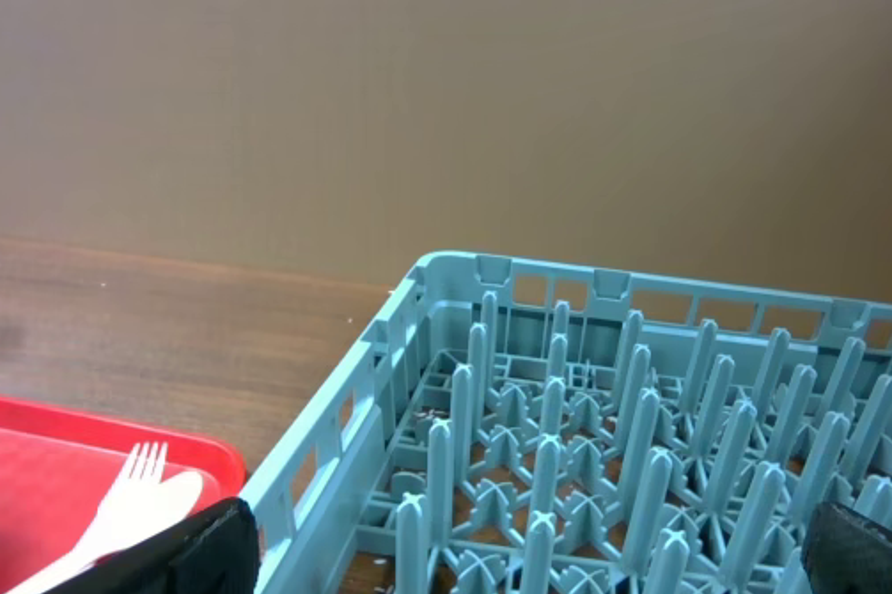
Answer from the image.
how far ahead of the gripper tips is the red tray at (46, 451) along its axis
Measure in inches.
8.4
Sideways move to line up with the red tray at (46, 451), please. Measure in inches. Count right as positive.
-11.9
